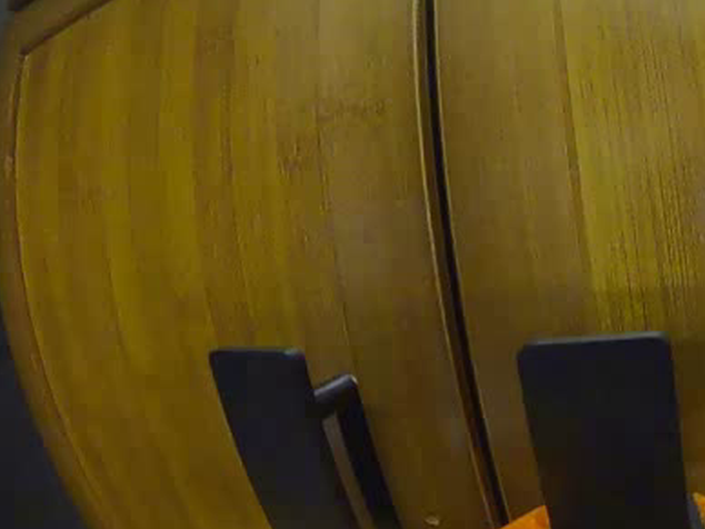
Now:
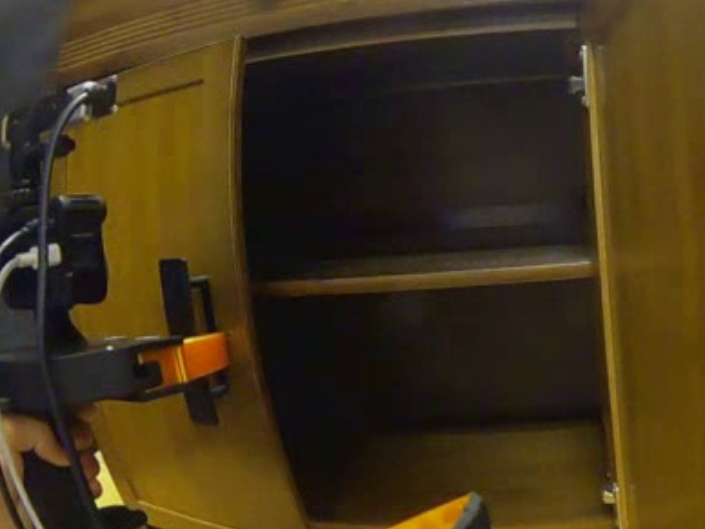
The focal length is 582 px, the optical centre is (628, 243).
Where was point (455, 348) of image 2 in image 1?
hidden
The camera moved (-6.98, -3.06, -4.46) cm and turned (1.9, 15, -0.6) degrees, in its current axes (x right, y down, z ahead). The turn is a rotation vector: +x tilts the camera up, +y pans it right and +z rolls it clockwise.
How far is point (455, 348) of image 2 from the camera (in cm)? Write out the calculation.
Match in image 1: hidden, so can't triangulate
Depth ≈ 76.9 cm
